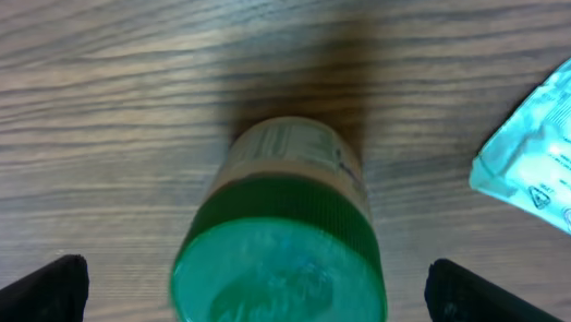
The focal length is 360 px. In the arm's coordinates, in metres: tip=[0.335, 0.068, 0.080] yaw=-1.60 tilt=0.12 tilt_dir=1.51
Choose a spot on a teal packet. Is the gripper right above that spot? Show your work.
Teal packet: pixel (542, 163)
Going straight down, the gripper lands at: (261, 263)
Gap right in the picture ≈ 0.113 m
Gap up in the picture ≈ 0.002 m
Picture right, in the arm's axes = (cos(yaw), sin(yaw)) = (cos(-1.60), sin(-1.60)) = (-0.029, -1.000)
Picture up, in the arm's axes = (-sin(yaw), cos(yaw)) = (1.000, -0.029)
Move = gap right × picture right + gap up × picture up = 0.113 × (-0.029, -1.000) + 0.002 × (1.000, -0.029) = (-0.001, -0.113) m
New position = tip + move = (0.335, 0.068) + (-0.001, -0.113) = (0.334, -0.045) m
Length of the move = √((-0.001)² + (-0.113)²) = 0.113 m
Lined up (within 0.02 m)? 0.113 ≥ 0.02, so no
